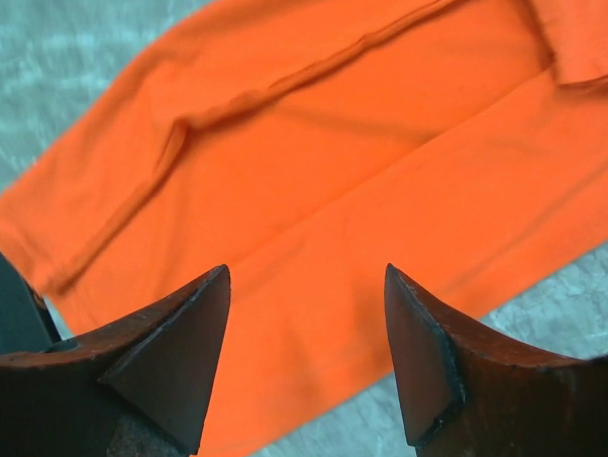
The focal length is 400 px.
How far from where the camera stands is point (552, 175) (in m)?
0.223

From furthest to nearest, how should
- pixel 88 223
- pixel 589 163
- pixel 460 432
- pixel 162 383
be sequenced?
1. pixel 88 223
2. pixel 589 163
3. pixel 162 383
4. pixel 460 432

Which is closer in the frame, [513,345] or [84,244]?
[513,345]

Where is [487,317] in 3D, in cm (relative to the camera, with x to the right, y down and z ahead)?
(11.2, 5.4, 23.7)

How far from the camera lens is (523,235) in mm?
229

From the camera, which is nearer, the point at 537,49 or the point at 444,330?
the point at 444,330

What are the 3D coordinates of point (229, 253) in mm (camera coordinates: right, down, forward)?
(-48, 16, 260)

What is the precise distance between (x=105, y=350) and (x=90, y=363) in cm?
1.1

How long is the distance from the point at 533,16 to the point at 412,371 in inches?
8.72

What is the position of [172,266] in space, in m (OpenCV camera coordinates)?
(-0.088, 0.025, 0.269)

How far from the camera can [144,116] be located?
0.876ft

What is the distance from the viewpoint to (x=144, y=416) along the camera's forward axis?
80 mm

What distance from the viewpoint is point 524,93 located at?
0.222 meters

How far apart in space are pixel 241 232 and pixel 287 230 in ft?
0.098

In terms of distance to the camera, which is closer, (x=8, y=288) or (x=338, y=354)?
(x=338, y=354)

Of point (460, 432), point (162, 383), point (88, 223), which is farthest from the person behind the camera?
point (88, 223)

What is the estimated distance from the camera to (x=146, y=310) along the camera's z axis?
0.101 meters

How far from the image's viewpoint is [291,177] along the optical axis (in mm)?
250

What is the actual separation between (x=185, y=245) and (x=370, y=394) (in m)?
0.155

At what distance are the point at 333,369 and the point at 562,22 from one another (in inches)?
9.65

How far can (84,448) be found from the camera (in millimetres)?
65

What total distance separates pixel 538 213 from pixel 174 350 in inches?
8.53

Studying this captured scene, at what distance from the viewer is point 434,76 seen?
0.757 feet
